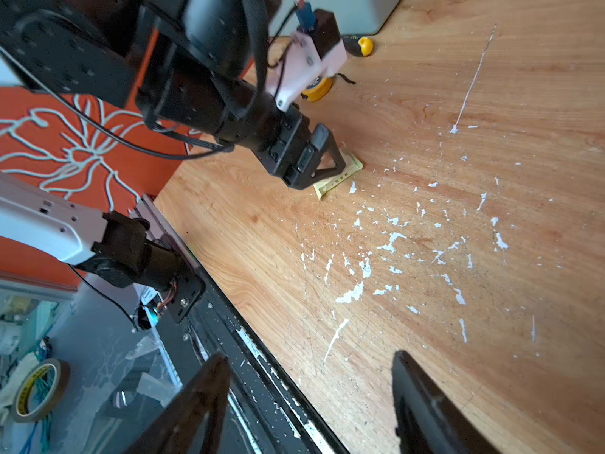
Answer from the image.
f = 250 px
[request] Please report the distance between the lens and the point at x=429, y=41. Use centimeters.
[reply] about 39.3 cm
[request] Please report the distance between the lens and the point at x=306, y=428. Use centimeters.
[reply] about 26.7 cm
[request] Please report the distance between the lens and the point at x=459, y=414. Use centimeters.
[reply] about 6.5 cm
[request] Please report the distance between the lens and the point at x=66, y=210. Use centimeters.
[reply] about 33.1 cm
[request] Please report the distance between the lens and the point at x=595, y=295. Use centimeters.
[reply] about 19.6 cm
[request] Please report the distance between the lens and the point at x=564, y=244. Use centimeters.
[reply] about 21.7 cm
